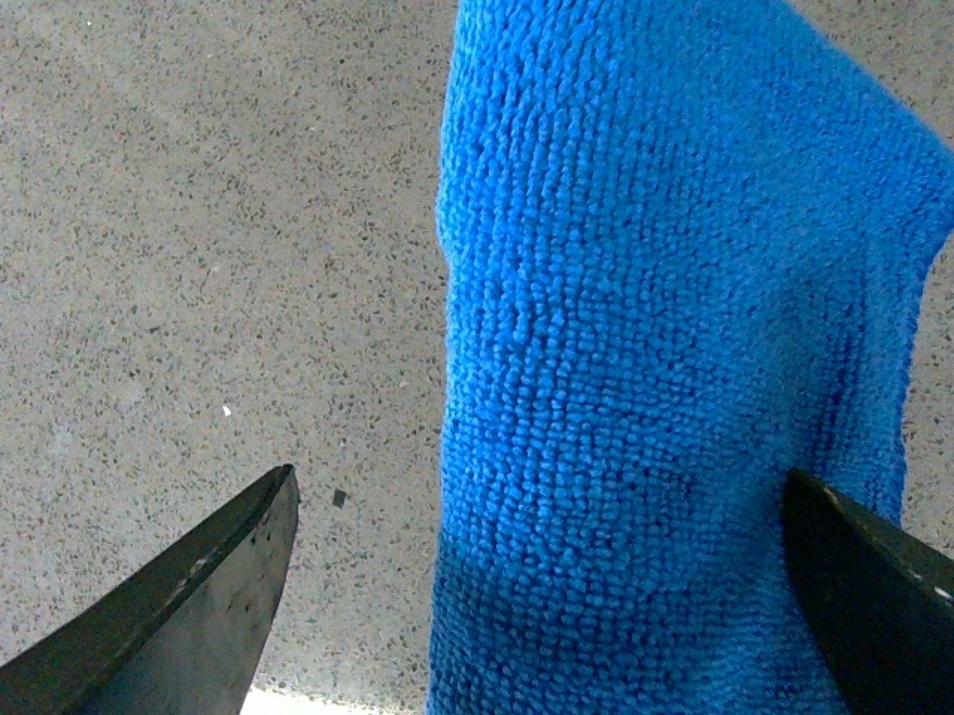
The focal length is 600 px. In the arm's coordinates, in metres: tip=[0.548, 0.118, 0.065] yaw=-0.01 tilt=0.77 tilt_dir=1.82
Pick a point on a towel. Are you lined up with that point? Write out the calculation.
Towel: pixel (656, 298)
Spot straight below the gripper: (528, 491)
Error right in the image ≈ 0.021 m
Error up in the image ≈ 0.027 m
Image right, in the arm's axes = (cos(yaw), sin(yaw)) = (cos(-0.01), sin(-0.01)) = (1.000, -0.010)
Image up, in the arm's axes = (-sin(yaw), cos(yaw)) = (0.010, 1.000)
Move = error right × image right + error up × image up = 0.021 × (1.000, -0.010) + 0.027 × (0.010, 1.000) = (0.021, 0.027) m
Target = tip + move = (0.548, 0.118) + (0.021, 0.027) = (0.569, 0.145) m
Distance to move = √(0.021² + 0.027²) = 0.034 m
Lined up (within 0.02 m)? 0.034 ≥ 0.02, so no
